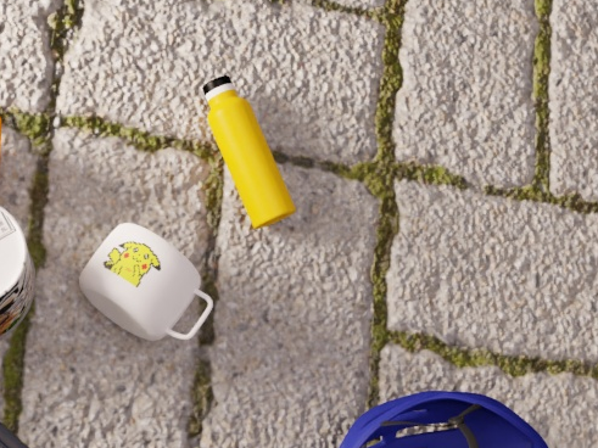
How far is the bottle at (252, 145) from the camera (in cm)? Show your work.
Edges: (215, 77), (277, 221)
Actual size ≈ 14.7 cm
Size in the image = √((277 − 215)² + (221 − 77)²) = 157 px
Focal length ≈ 1120 px
Distance from the camera = focal length × actual size / size in the image = 1120 × 14.7 / 157 = 104.9 cm
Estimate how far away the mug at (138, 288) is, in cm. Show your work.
Edges: (95, 250), (202, 325)
Actual size ≈ 11.4 cm
Size in the image = √((202 − 95)² + (325 − 250)²) = 131 px
Distance from the camera = focal length × actual size / size in the image = 1120 × 11.4 / 131 = 97.5 cm
